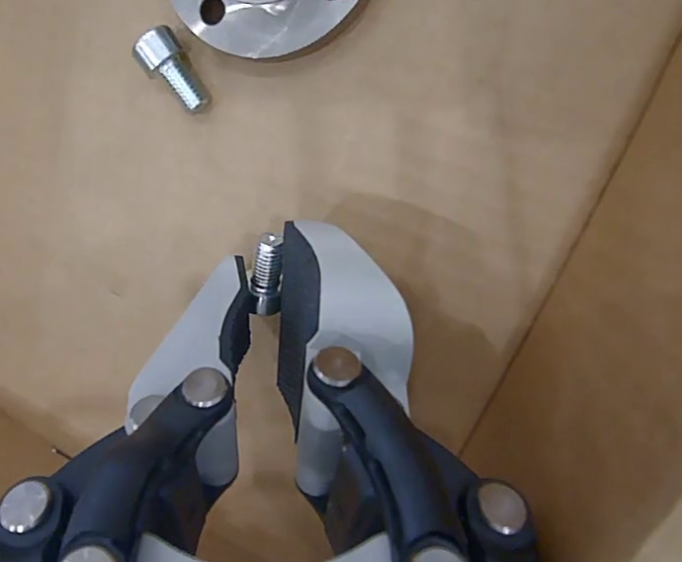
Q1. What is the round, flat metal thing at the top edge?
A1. It is a shiny metal disc with a hole in it, partly out of view.

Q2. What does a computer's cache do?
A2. It keeps often-used data close at hand so it can be fetched faster.

Q3. Compute the depth of pixel column 194, row 332 in camera coordinates. Give it in centimetres.
A3. 10

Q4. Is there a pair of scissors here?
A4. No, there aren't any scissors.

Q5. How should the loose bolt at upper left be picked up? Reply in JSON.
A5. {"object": "loose bolt at upper left", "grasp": "close the jaws across the sides of its head", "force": "firm but moderate", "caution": "it may roll if nudged"}

